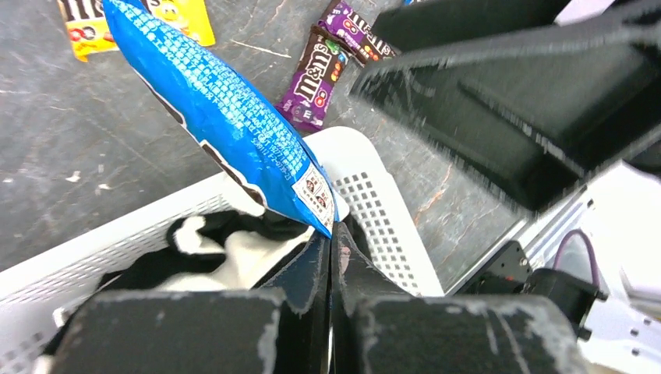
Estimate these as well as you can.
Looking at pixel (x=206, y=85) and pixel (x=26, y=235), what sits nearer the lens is pixel (x=206, y=85).
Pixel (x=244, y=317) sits 32 millimetres from the camera.
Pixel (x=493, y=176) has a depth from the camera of 122 millimetres.
